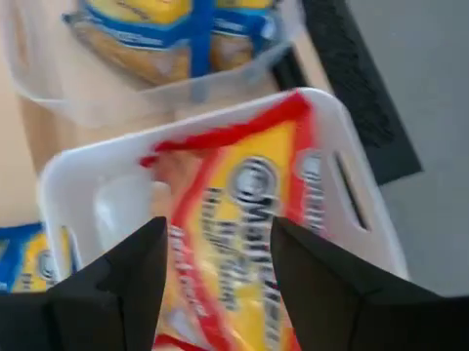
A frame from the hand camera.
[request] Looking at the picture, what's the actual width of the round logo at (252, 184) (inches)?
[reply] 0.9
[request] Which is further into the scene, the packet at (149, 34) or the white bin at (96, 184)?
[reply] white bin
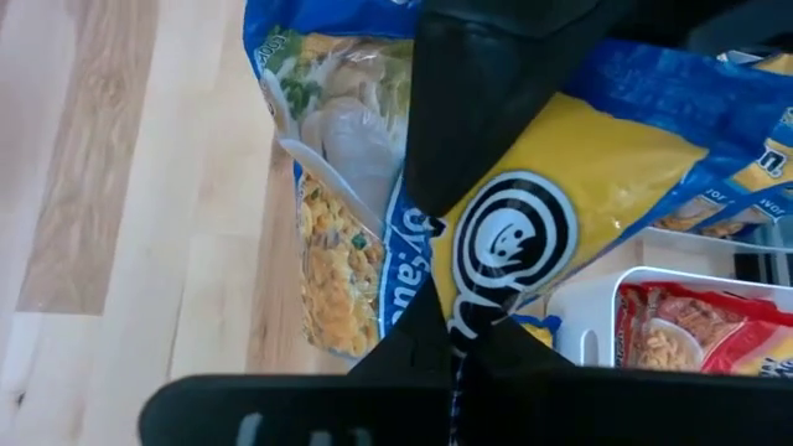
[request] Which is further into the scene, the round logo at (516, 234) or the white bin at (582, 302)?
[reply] white bin
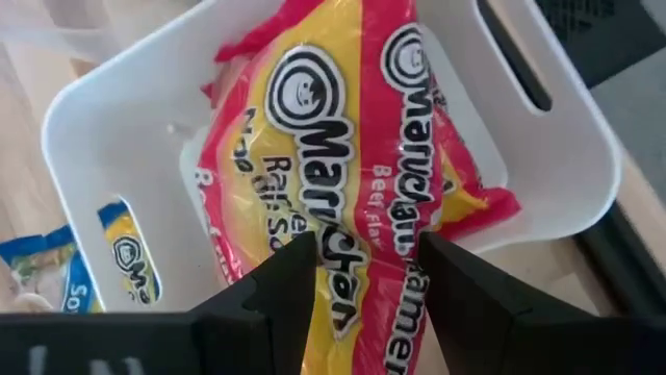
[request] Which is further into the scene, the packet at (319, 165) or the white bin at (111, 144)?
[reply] white bin
